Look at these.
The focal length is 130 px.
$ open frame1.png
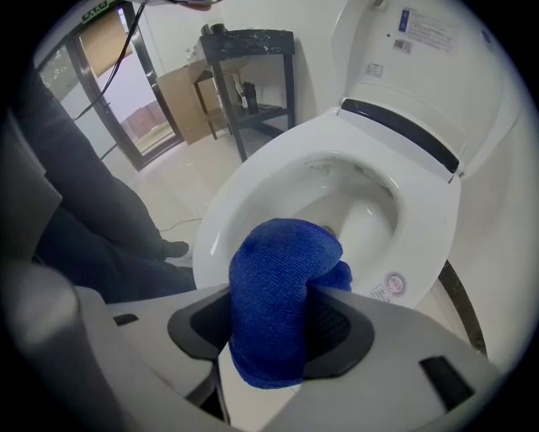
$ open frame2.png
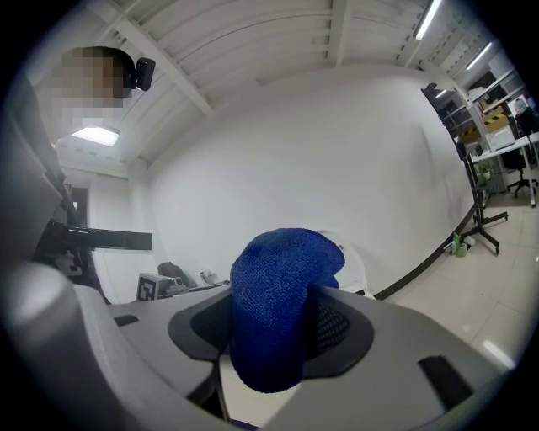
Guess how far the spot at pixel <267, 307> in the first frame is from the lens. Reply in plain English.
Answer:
About 7.8 cm.
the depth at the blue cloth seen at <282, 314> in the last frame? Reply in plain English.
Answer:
Maybe 7.5 cm.
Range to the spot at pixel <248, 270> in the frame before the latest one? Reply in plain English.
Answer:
Estimated at 8.9 cm.
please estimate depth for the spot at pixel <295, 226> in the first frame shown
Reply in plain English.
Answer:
Maybe 10.0 cm.
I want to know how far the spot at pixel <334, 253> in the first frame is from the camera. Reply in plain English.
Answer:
Somewhere near 10.1 cm.
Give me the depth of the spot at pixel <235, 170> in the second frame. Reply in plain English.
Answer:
The camera is 114.0 cm from the spot at pixel <235, 170> in the second frame.
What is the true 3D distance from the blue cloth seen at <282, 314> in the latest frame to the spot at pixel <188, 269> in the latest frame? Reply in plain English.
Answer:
My estimate is 157.1 cm.
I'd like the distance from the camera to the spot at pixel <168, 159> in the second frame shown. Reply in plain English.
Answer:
It's 134.9 cm away.
